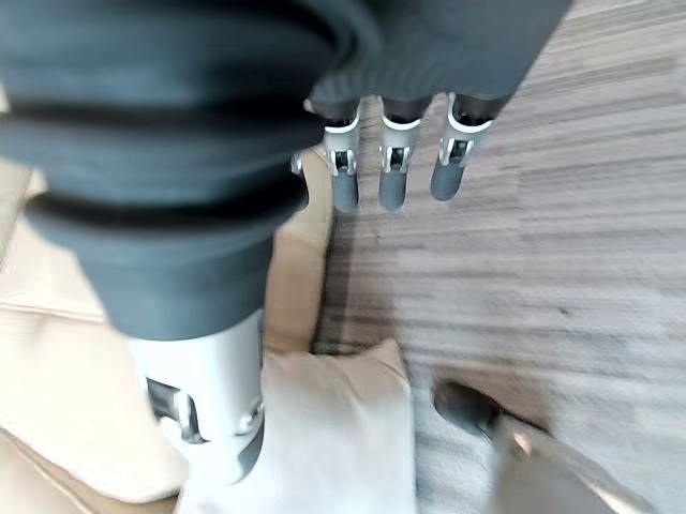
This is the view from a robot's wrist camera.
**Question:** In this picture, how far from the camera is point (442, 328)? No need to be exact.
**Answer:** 64 cm

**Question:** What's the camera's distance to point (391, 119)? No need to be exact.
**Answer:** 13 cm

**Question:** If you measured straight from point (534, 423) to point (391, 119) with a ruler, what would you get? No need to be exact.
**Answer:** 59 cm

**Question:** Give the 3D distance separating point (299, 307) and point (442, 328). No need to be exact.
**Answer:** 27 cm

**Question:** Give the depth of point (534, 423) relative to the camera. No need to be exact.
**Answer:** 54 cm

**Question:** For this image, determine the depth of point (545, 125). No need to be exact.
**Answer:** 64 cm

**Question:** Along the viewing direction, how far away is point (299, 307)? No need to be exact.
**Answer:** 62 cm

